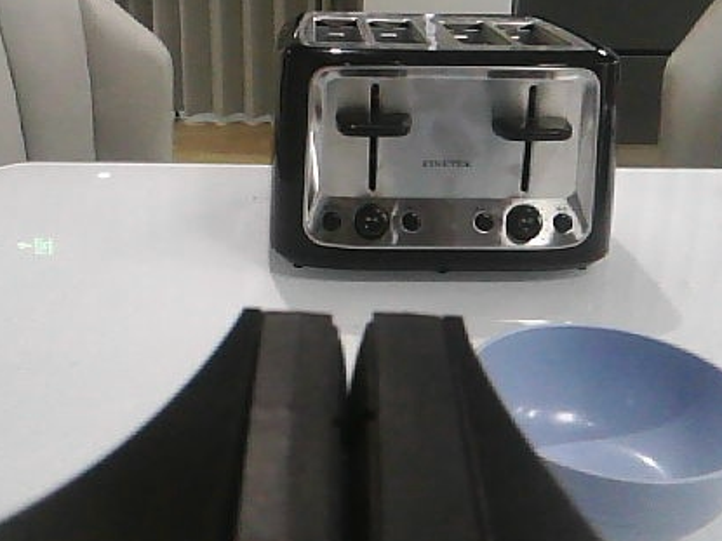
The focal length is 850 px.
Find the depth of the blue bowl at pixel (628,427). 45.5 centimetres
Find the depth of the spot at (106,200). 80.5 centimetres
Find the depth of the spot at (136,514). 7.3 centimetres
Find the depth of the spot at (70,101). 148.1 centimetres
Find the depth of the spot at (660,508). 35.5 centimetres
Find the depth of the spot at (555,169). 63.7 centimetres
